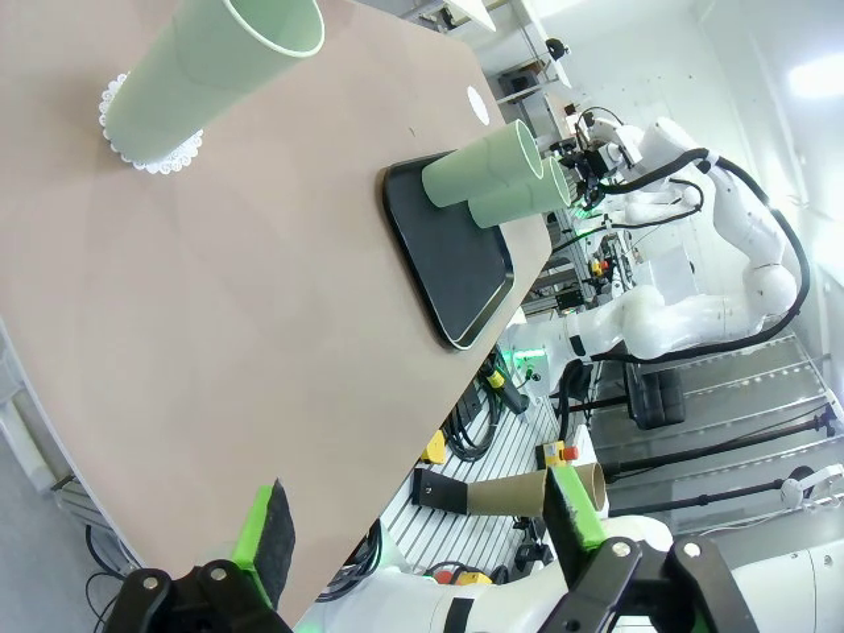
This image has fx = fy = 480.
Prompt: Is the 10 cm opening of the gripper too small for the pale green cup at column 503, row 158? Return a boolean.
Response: false

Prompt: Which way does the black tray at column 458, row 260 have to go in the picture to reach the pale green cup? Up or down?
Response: up

